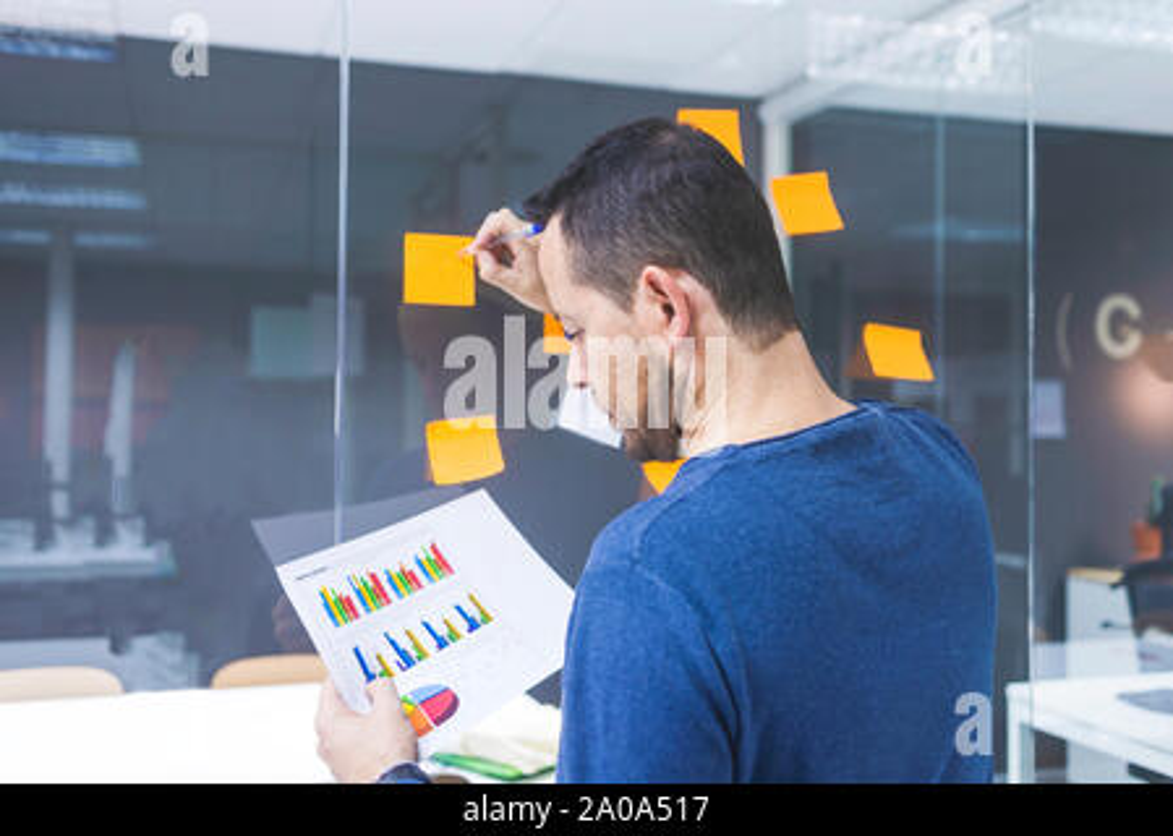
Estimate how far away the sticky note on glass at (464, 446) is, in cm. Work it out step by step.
Opposite edges: (426, 450), (502, 450)
Real size ≈ 11.8 cm
Size in pixels = 502 − 426 = 76 px
Focal length ≈ 940 px
Distance = focal length × real size / size in pixels = 940 × 11.8 / 76 = 145.9 cm
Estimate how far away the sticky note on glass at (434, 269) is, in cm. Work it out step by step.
Opposite edges: (438, 233), (438, 306)
Real size ≈ 9.9 cm
Size in pixels = 306 − 233 = 73 px
Distance = focal length × real size / size in pixels = 940 × 9.9 / 73 = 127.5 cm
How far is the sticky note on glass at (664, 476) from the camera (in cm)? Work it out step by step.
Opposite edges: (641, 465), (681, 464)
Real size ≈ 6.2 cm
Size in pixels = √((681 − 641)² + (465 − 464)²) = 40 px
Distance = focal length × real size / size in pixels = 940 × 6.2 / 40 = 145.7 cm
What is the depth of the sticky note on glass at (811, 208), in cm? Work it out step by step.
Opposite edges: (773, 208), (834, 198)
Real size ≈ 9.2 cm
Size in pixels = √((834 − 773)² + (208 − 198)²) = 62 px
Distance = focal length × real size / size in pixels = 940 × 9.2 / 62 = 139.5 cm
